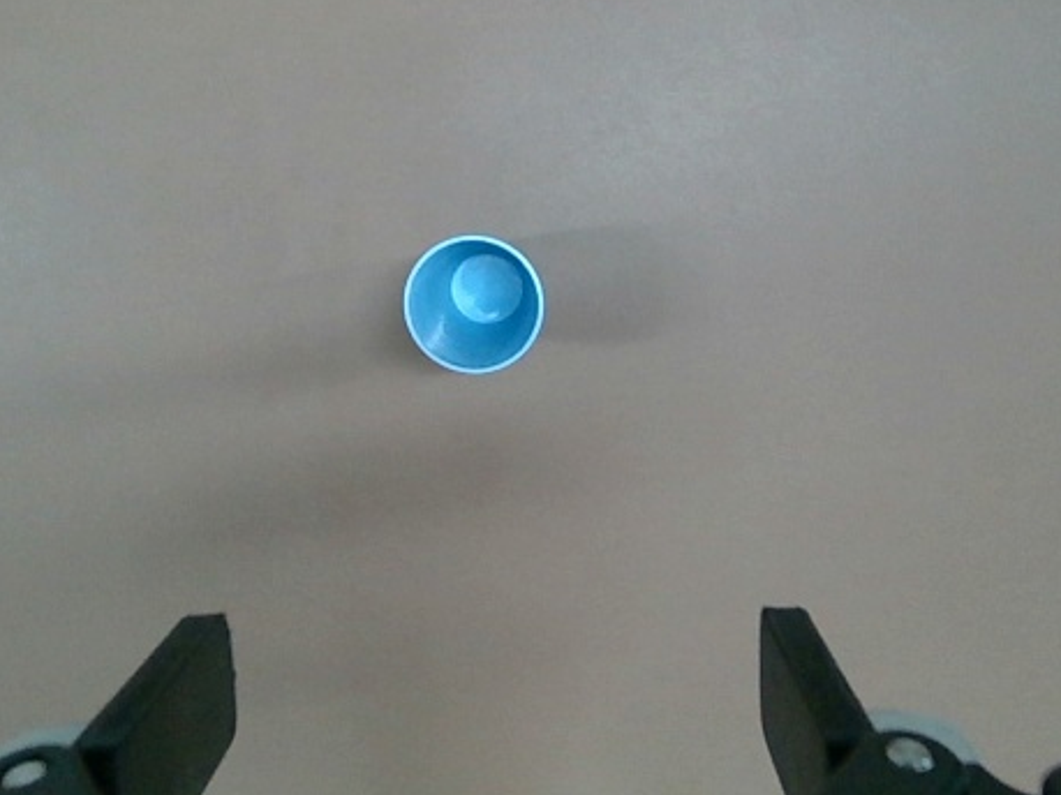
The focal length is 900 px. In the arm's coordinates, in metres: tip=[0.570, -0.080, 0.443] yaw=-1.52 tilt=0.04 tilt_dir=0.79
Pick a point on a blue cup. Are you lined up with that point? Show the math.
Blue cup: pixel (475, 296)
Spot straight below the gripper: (550, 328)
Offset right in the picture ≈ -0.050 m
Offset up in the picture ≈ 0.023 m
Picture right, in the arm's axes = (cos(yaw), sin(yaw)) = (cos(-1.52), sin(-1.52)) = (0.051, -0.999)
Picture up, in the arm's axes = (-sin(yaw), cos(yaw)) = (0.999, 0.051)
Move = offset right * picture right + offset up * picture up = -0.050 * (0.051, -0.999) + 0.023 * (0.999, 0.051) = (0.020, 0.051) m
Goal = tip + move = (0.570, -0.080) + (0.020, 0.051) = (0.590, -0.029) m
Length of the move = sqrt(0.020^2 + 0.051^2) = 0.055 m
Lined up (within 0.02 m)? 0.055 >= 0.02, so no
